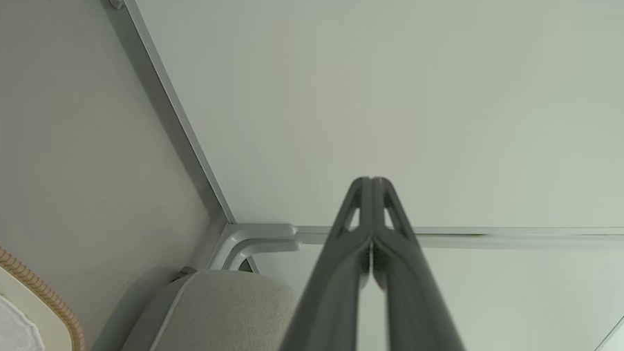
the point at 76,107 observed depth ... 22.6 inches.
front-most of the point at 611,238, the point at 537,7 ... The point at 537,7.
the point at 445,197 distance from lens ... 28.2 inches.
closer one (the point at 589,327, the point at 117,53) ... The point at 117,53.
the point at 171,15 observed depth ... 22.8 inches.
true distance the point at 589,327 to the point at 76,107 ... 55.9 inches.
